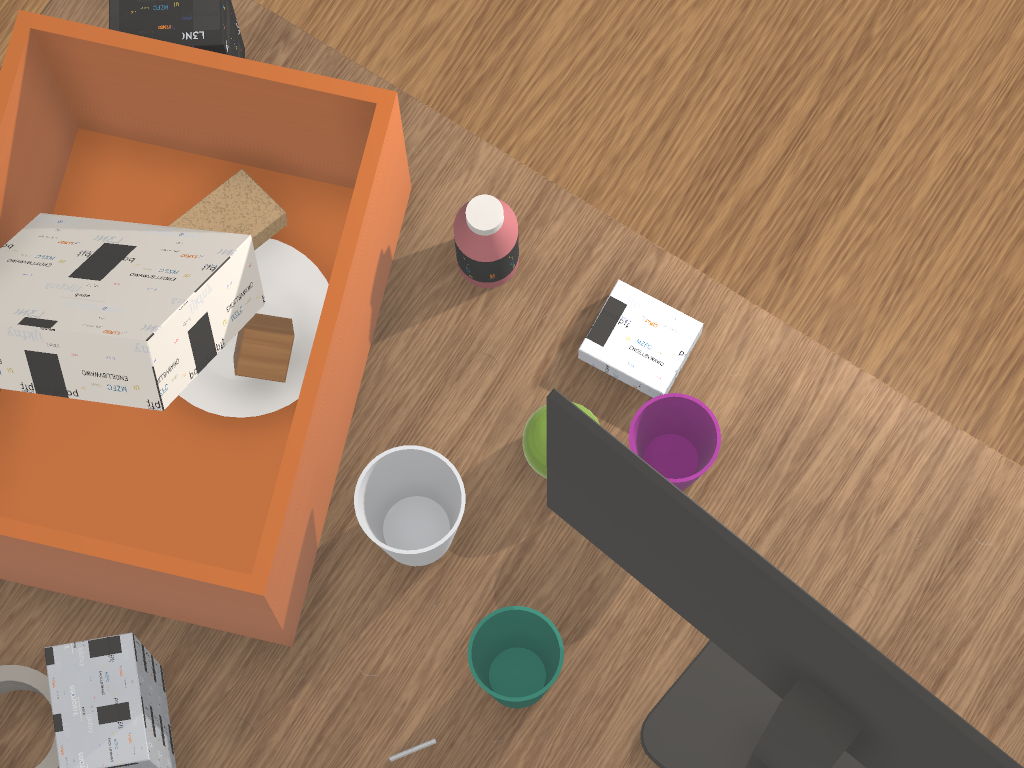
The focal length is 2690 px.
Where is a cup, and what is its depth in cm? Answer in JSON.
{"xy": [515, 655], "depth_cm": 215.1}
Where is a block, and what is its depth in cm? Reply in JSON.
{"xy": [264, 348], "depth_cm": 216.3}
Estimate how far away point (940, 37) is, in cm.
330.3
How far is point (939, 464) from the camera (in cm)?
219.1
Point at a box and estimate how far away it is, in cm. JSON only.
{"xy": [640, 340], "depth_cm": 219.4}
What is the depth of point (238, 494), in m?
2.190
